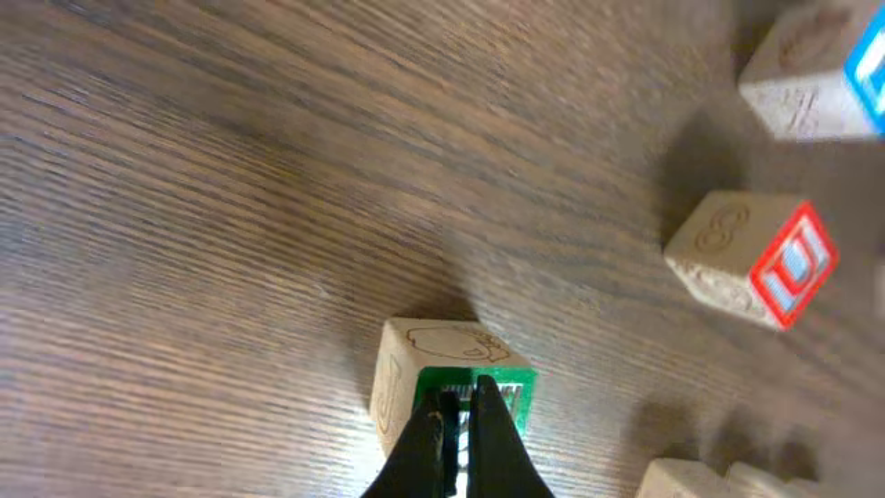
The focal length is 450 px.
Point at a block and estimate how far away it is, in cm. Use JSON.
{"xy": [751, 255], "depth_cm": 12.8}
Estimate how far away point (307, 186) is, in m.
0.108
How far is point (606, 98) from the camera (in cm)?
13.2
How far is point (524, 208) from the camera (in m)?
0.130
